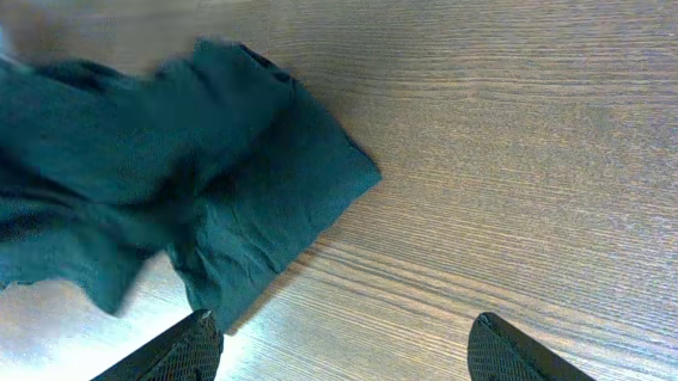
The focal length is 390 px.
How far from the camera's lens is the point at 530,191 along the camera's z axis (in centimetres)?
27.4

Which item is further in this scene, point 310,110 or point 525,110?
point 310,110

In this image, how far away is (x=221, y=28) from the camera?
435 millimetres

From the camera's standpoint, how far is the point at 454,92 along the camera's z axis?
308mm

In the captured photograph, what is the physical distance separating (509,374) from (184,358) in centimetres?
6.3

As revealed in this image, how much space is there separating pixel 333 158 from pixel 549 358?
27.0 centimetres

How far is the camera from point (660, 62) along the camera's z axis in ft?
0.818

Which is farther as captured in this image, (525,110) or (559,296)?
(525,110)

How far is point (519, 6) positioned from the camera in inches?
11.56

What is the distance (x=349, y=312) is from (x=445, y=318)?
0.258ft

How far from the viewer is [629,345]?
0.238 m

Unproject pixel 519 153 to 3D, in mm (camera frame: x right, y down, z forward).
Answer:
(132, -27, 281)

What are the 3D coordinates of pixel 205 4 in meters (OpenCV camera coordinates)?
(-0.157, -0.219, 0.453)

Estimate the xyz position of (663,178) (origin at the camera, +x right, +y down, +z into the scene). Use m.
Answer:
(0.206, -0.008, 0.241)

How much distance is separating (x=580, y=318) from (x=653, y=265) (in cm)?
5.5

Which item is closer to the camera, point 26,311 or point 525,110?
point 525,110

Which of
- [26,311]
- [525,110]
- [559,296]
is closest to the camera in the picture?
[559,296]

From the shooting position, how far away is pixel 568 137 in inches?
10.54

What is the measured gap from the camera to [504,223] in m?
0.279

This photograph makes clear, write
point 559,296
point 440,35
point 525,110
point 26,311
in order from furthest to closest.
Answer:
point 26,311
point 440,35
point 525,110
point 559,296

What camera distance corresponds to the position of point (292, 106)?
0.338 meters

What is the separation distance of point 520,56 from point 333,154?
0.164 meters

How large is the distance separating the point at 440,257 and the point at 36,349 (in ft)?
1.783
